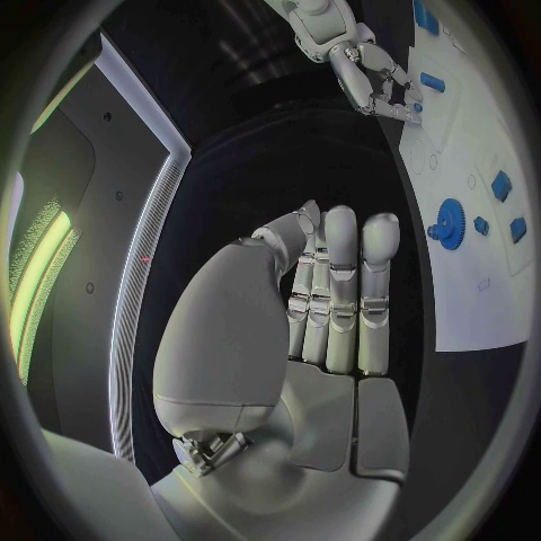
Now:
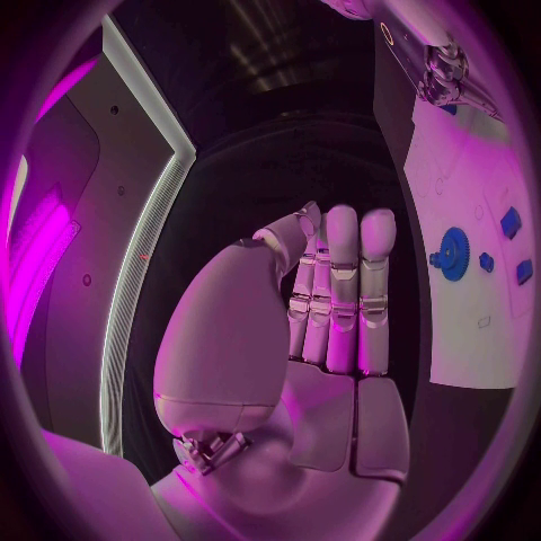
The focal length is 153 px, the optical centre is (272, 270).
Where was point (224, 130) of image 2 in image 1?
[219, 126]
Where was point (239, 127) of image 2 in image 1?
[233, 123]
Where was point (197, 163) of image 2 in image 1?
[193, 162]
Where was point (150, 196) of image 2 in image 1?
[148, 199]
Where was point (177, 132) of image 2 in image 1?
[171, 133]
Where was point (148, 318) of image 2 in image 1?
[152, 320]
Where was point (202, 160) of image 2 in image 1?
[197, 158]
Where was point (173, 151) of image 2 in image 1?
[168, 152]
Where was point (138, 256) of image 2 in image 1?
[139, 259]
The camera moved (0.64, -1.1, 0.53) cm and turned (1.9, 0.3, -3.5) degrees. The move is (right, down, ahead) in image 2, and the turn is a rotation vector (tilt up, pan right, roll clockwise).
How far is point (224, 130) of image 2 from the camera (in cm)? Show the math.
Same point in image 1: (219, 126)
Lens distortion: too large to triangulate
Estimated depth ~ 121.1 cm
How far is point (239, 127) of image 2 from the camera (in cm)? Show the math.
Same point in image 1: (233, 123)
Lens distortion: too large to triangulate
Estimated depth ~ 115.5 cm
